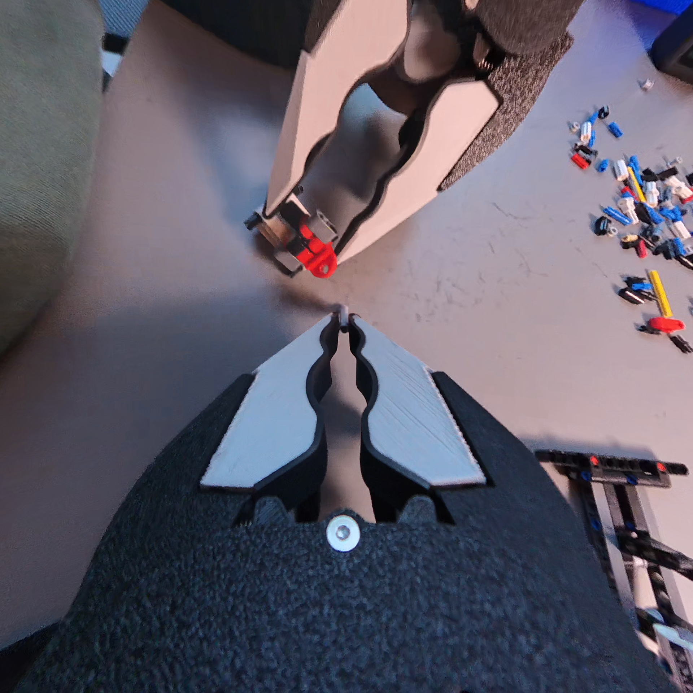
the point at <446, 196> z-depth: 21.1cm
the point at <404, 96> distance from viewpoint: 16.6cm
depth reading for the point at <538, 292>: 20.6cm
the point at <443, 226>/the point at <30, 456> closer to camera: The point at <30, 456>
